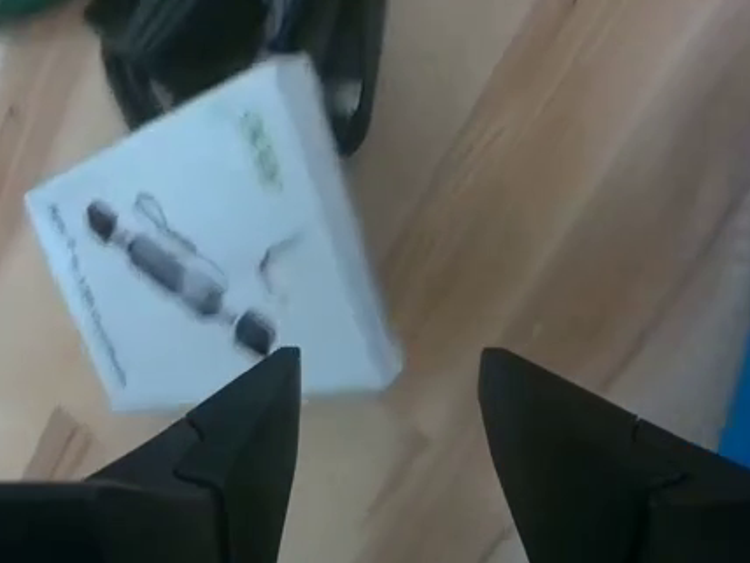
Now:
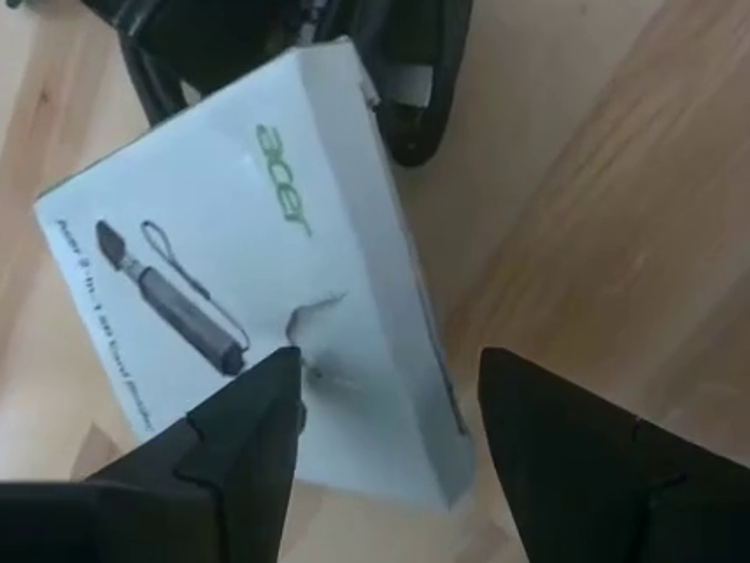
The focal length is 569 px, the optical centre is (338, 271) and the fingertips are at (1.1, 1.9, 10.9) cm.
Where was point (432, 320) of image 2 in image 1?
[370, 254]
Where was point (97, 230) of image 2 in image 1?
[88, 210]
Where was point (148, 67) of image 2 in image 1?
[130, 79]
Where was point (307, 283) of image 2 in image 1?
[282, 230]
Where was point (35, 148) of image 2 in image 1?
[0, 158]
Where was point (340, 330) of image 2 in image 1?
[308, 262]
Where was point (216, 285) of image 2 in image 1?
[203, 239]
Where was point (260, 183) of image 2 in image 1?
[242, 156]
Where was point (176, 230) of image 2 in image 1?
[168, 199]
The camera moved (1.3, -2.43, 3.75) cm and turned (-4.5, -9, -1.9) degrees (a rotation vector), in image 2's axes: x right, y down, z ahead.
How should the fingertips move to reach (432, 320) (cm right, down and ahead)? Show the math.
Match in image 1: (370, 254)
Lens distortion: small
Corrected for the turn = (370, 254) rotated by (4.5, 9, 1.9) degrees = (463, 211)
Parallax in y = 211 - 320 = -109 px
Pixels from centre = 211 - 271 = -60 px
Depth = (focal length * move down - pixels from centre * move ahead) / parallax = (569 * (-2.43) - (-60) * 3.75) / (-109) = (-1382.67 - (-225)) / (-109) = -1157.67 / (-109) = 10.6 cm
Right of the camera = (x - centre x) * depth / focal length = (432 - 338) * 10.6 / 569 = 1.8 cm
Down from the camera = (y - centre y) * depth / focal length = (320 - 271) * 10.6 / 569 = 0.9 cm
Offset = (right, down, depth) - fingertips = (1.8, 0.9, 10.6) - (1.1, 1.9, 10.9) = (0.7, -1.0, -0.3) cm
If I closed now, would that point be between the fingertips? yes
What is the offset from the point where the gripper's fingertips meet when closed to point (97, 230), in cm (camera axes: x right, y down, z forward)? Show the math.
Match in image 1: (88, 210)
Lens distortion: small
Corrected for the turn = (88, 210) rotated by (4.5, 9, 1.9) degrees = (189, 162)
Parallax in x = 189 - 97 = 92 px
Pixels from centre = 189 - 338 = -149 px
Depth = (focal length * move right - pixels from centre * move ahead) / parallax = (569 * 1.3 - (-149) * 3.75) / 92 = (739.7 - (-558.75)) / 92 = 1298.45 / 92 = 14.1 cm
Right of the camera = (x - centre x) * depth / focal length = (97 - 338) * 14.1 / 569 = -6.0 cm
Down from the camera = (y - centre y) * depth / focal length = (230 - 271) * 14.1 / 569 = -1.0 cm
Offset = (right, down, depth) - fingertips = (-6.0, -1.0, 14.1) - (1.1, 1.9, 10.9) = (-7.1, -2.9, 3.2) cm
If I closed now, would that point be between the fingertips? no
